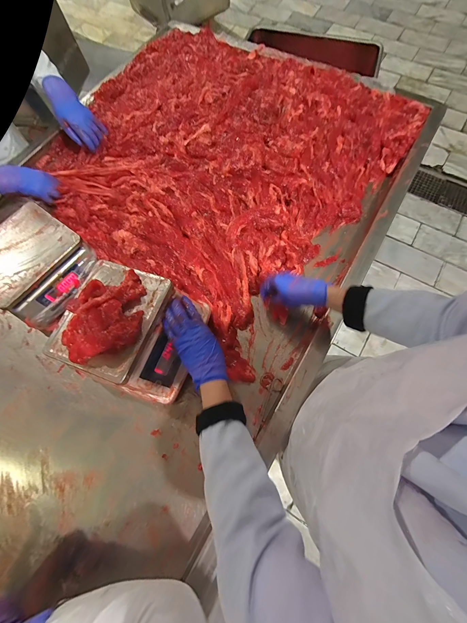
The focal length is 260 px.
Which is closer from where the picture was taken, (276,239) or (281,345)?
(281,345)

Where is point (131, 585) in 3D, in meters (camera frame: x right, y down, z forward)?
(-0.143, 0.385, 0.359)

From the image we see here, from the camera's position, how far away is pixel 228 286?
0.628 meters

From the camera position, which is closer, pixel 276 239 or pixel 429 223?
pixel 276 239

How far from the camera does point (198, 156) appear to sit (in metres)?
0.695

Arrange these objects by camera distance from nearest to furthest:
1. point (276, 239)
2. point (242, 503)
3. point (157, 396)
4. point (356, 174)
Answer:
1. point (242, 503)
2. point (157, 396)
3. point (276, 239)
4. point (356, 174)

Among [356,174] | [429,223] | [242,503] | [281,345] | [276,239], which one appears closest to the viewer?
[242,503]

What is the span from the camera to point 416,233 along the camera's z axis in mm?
1562

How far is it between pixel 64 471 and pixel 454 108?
9.558ft

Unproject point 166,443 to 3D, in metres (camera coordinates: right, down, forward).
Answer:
(-0.136, 0.269, 0.520)

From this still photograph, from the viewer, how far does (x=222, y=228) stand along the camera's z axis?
0.654 m

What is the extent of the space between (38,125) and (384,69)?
257.6 centimetres

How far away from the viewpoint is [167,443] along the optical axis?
520mm

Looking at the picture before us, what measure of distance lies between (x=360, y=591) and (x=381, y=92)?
3.490ft

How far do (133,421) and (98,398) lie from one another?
10.0 cm

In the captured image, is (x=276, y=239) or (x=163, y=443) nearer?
(x=163, y=443)

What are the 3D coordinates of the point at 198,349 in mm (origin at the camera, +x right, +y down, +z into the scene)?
(-62, 67, 450)

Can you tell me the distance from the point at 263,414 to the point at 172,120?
813 mm

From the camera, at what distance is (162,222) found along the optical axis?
62.9cm

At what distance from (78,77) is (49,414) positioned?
92.25 inches

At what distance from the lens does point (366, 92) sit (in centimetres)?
78.6

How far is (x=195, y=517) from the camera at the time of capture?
0.477 m

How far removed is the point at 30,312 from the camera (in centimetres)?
57.9
